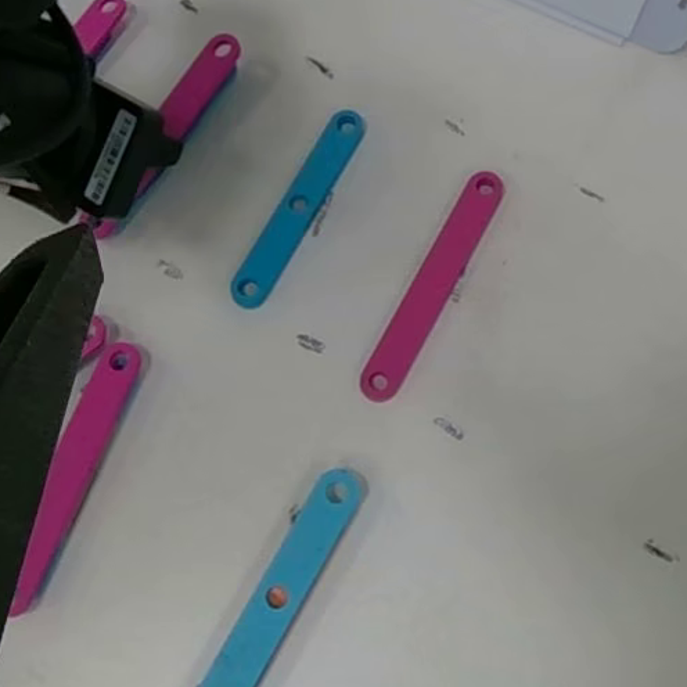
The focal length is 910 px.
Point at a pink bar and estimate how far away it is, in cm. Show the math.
Position in the image: (471, 216)
Edges: (370, 399), (494, 175)
Span in the image = √((494 - 370)² + (399 - 175)²) = 256 px
Actual span ≈ 12.9 cm
Depth = focal length × actual span / span in the image = 910 × 12.9 / 256 = 45.9 cm
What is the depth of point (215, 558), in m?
0.399
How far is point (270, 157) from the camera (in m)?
0.474
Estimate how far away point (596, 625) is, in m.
0.377
